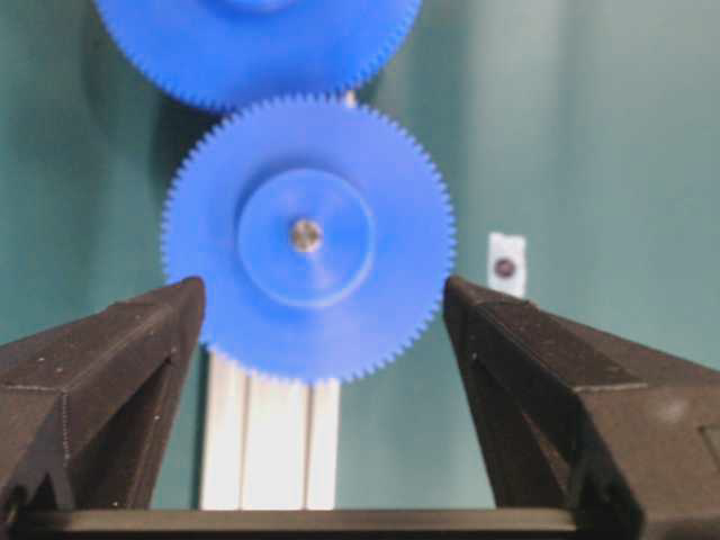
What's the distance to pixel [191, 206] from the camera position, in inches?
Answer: 12.4 inches
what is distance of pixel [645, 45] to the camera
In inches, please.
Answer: 14.5 inches
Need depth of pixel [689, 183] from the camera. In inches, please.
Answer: 14.2 inches
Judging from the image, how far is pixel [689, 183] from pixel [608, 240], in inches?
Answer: 2.0 inches
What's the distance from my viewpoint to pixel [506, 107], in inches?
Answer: 14.6 inches
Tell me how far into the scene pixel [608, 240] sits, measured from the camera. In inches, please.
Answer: 14.2 inches
